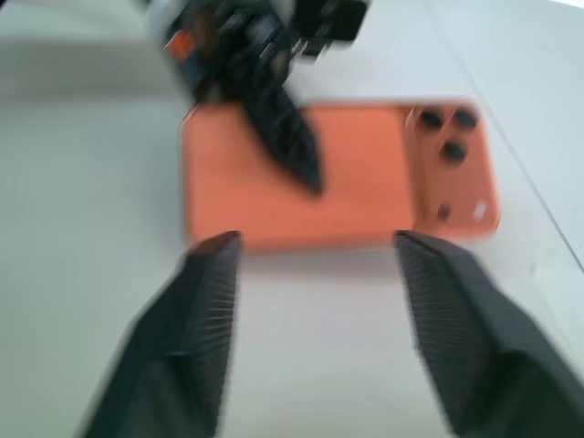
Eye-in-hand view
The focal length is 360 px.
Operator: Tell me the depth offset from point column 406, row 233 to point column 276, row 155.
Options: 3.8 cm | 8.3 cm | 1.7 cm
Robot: 8.3 cm
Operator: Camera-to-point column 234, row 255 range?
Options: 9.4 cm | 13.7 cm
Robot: 9.4 cm
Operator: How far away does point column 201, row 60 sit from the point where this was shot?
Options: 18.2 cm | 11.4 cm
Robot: 18.2 cm
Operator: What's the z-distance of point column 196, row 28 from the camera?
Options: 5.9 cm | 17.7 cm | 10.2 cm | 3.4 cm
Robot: 17.7 cm
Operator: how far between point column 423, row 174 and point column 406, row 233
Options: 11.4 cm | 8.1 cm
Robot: 11.4 cm
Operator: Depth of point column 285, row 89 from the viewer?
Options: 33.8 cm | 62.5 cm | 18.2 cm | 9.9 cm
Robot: 18.2 cm
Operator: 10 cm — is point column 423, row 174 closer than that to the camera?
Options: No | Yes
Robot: No
